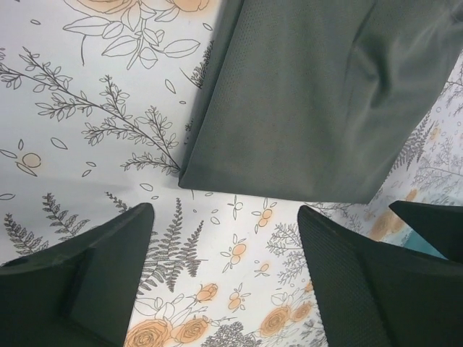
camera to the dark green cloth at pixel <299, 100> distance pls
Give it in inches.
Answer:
7.9 inches
